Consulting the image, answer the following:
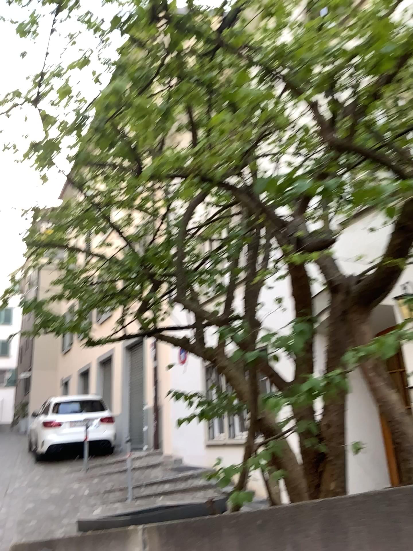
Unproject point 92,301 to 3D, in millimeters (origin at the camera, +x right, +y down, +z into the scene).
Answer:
(-629, 150, 2521)

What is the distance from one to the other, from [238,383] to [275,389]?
0.32 meters

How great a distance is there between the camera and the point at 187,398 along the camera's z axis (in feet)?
7.79

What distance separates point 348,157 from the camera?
1.88 meters

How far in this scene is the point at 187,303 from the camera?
2227 mm

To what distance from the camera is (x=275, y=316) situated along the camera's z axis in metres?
3.00

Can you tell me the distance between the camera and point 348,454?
1576 millimetres

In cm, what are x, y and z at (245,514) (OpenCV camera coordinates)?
(11, 70, 135)

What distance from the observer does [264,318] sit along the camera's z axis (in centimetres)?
301

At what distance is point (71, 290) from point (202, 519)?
143 centimetres

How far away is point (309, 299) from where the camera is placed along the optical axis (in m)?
1.76

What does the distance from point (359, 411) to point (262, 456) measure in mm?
580

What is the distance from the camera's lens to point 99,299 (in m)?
2.54

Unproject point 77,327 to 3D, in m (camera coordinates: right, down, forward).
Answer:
(-0.75, 0.31, 2.64)

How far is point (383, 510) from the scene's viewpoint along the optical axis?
1.03 meters

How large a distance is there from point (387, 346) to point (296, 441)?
0.98 m
